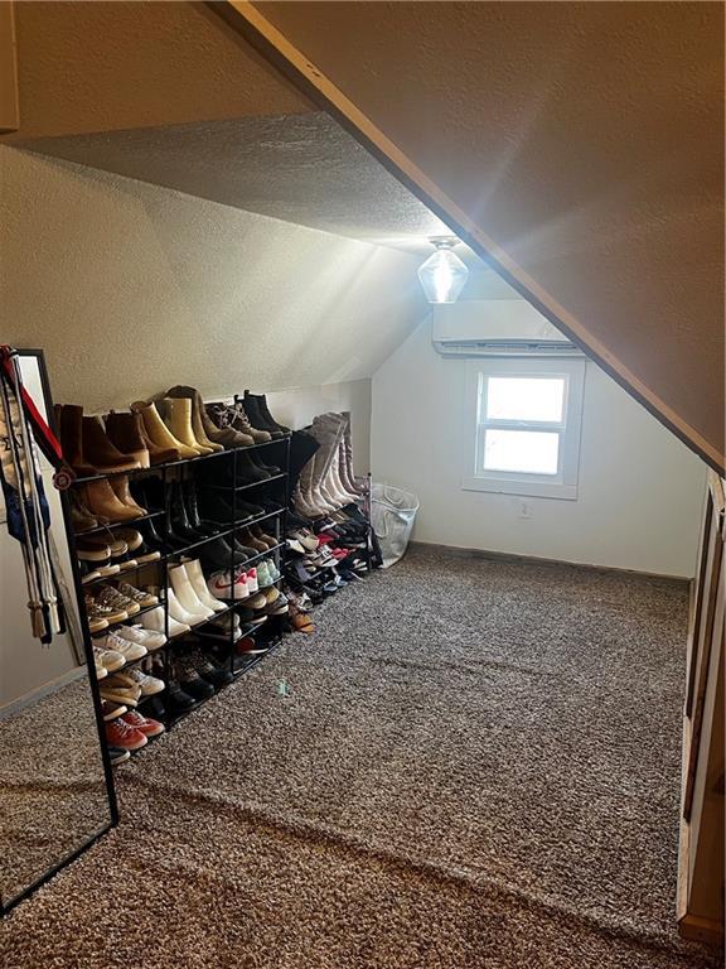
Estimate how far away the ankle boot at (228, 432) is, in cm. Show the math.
Edges: (204, 404), (241, 447)
Physical size parallel to the image plane ~ 24.2 cm
Apparent size = sqrt((241 - 204)**2 + (447 - 404)**2) = 57 px
Focal length ~ 730 px
Depth = focal length * physical size / apparent size = 730 * 24.2 / 57 = 309.9 cm
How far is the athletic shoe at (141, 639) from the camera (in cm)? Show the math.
Edges: (121, 626), (163, 646)
Physical size parallel to the image plane ~ 17.2 cm
Apparent size = sqrt((163 - 121)**2 + (646 - 626)**2) = 47 px
Depth = focal length * physical size / apparent size = 730 * 17.2 / 47 = 267.1 cm
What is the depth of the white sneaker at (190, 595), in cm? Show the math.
Edges: (170, 567), (204, 619)
Physical size parallel to the image plane ~ 25.9 cm
Apparent size = sqrt((204 - 170)**2 + (619 - 567)**2) = 62 px
Depth = focal length * physical size / apparent size = 730 * 25.9 / 62 = 305.0 cm
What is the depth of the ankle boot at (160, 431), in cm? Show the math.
Edges: (136, 402), (185, 459)
Physical size parallel to the image plane ~ 28.6 cm
Apparent size = sqrt((185 - 136)**2 + (459 - 402)**2) = 75 px
Depth = focal length * physical size / apparent size = 730 * 28.6 / 75 = 278.4 cm
